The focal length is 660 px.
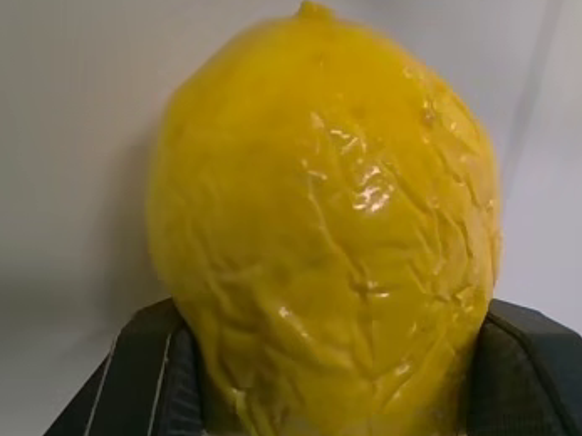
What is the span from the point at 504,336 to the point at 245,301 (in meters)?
0.03

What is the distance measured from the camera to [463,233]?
0.258 ft

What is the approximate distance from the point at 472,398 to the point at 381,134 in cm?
3.7

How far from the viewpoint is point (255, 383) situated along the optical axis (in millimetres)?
75

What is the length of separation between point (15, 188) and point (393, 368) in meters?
0.05

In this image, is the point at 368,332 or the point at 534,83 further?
the point at 534,83

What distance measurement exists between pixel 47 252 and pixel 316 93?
45 mm

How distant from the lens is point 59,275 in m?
0.09

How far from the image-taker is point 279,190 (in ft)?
0.23

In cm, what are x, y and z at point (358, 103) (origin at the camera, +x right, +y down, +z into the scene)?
(0.7, -1.2, 7.5)

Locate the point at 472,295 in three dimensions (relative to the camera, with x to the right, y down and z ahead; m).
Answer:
(0.022, 0.009, 0.080)

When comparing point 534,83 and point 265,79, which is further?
point 534,83

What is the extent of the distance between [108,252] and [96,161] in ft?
0.04

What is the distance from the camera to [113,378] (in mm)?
68

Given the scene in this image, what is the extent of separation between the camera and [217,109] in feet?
0.25

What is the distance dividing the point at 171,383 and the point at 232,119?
0.03 metres

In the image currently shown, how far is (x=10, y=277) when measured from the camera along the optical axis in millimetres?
89

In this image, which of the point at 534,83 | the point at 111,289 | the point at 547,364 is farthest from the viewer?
the point at 534,83

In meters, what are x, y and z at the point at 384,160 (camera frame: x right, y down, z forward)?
(0.010, -0.006, 0.074)

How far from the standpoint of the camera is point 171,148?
7.9 centimetres

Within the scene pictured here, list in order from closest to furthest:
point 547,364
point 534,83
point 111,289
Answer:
1. point 547,364
2. point 111,289
3. point 534,83

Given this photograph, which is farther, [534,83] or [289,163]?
[534,83]

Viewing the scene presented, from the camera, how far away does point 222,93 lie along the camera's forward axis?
76 millimetres
